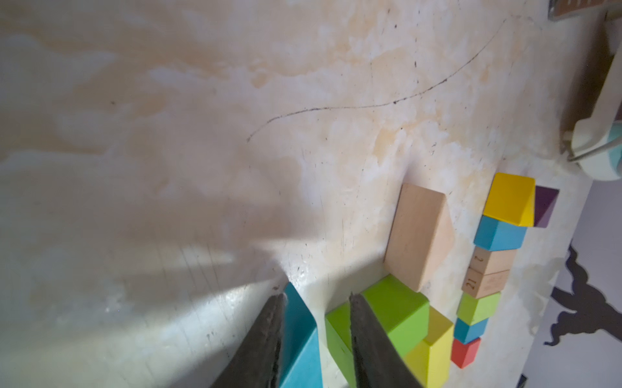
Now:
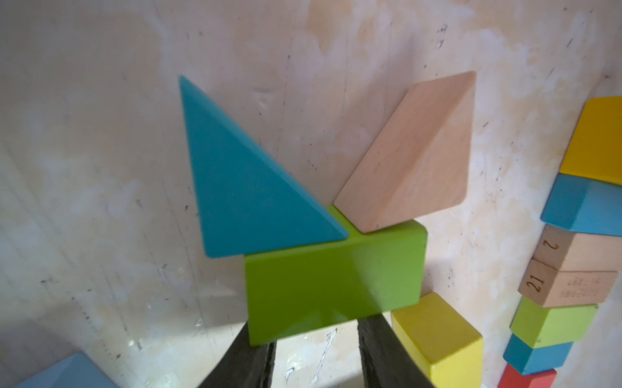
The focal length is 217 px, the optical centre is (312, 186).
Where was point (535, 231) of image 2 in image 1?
[470, 250]
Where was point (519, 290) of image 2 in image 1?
[462, 288]
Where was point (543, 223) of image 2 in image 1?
[475, 245]
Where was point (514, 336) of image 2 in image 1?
[459, 319]
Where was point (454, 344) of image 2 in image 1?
[439, 331]
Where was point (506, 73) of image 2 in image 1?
[461, 163]
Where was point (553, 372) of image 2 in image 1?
[479, 339]
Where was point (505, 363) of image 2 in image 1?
[453, 338]
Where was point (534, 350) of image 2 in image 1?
[470, 327]
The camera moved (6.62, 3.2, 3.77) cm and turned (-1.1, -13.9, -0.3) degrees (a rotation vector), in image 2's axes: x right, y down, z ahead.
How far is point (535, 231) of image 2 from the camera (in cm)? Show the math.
In image 1: (470, 250)
Lens distortion: small
With the camera's turn undone = (470, 250) rotated by (1.1, 13.9, 0.3) degrees = (568, 262)
Disparity in x = 568 - 535 = 33 px
Pixels from centre = 568 - 312 = 256 px
Depth = (focal length * move right - pixels from centre * move ahead) / disparity = (217 * 6.62 - 256 * 3.77) / 33 = (1436.54 - 965.12) / 33 = 471.42 / 33 = 14.3 cm
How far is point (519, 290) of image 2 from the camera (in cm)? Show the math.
In image 1: (462, 288)
Lens distortion: small
With the camera's turn undone = (462, 288) rotated by (1.1, 13.9, 0.3) degrees = (555, 308)
Disparity in x = 555 - 519 = 36 px
Pixels from centre = 555 - 312 = 243 px
Depth = (focal length * move right - pixels from centre * move ahead) / disparity = (217 * 6.62 - 243 * 3.77) / 36 = (1436.54 - 916.11) / 36 = 520.43 / 36 = 14.5 cm
